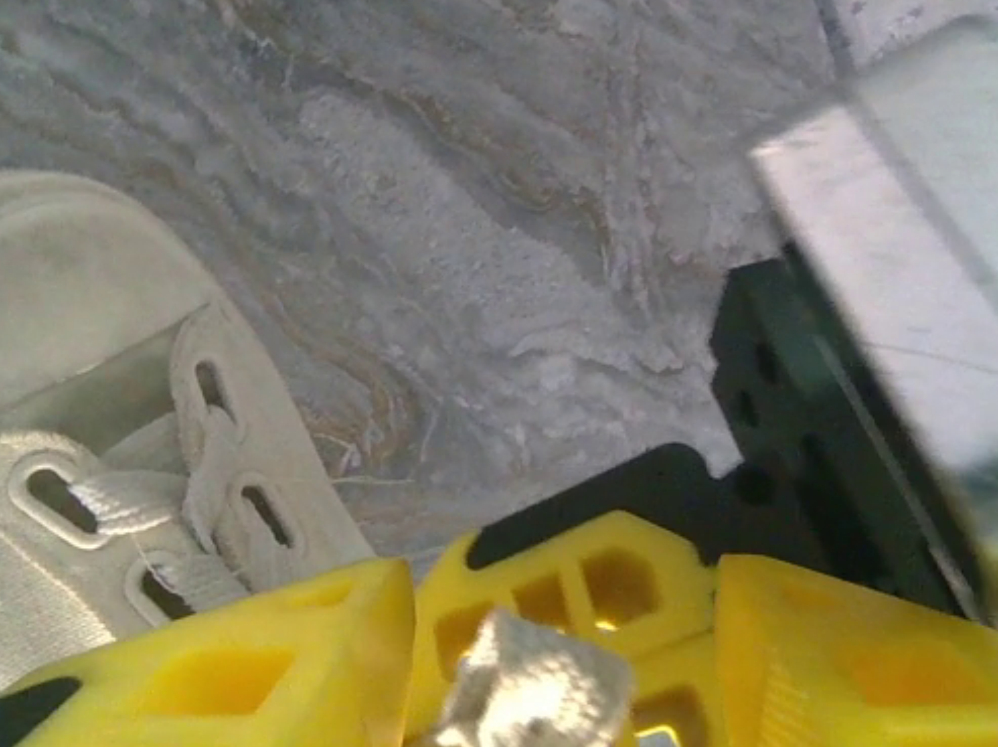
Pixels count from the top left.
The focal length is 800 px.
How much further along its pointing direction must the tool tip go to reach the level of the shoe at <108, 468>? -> 0.066 m.
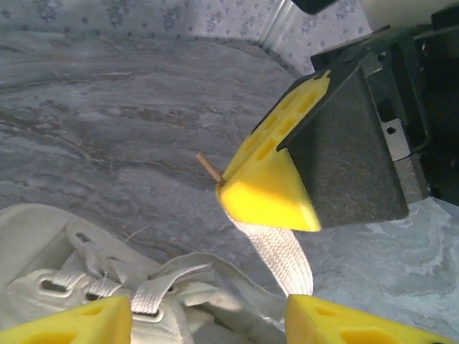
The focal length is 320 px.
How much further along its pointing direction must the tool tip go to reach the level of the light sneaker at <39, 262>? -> 0.098 m.
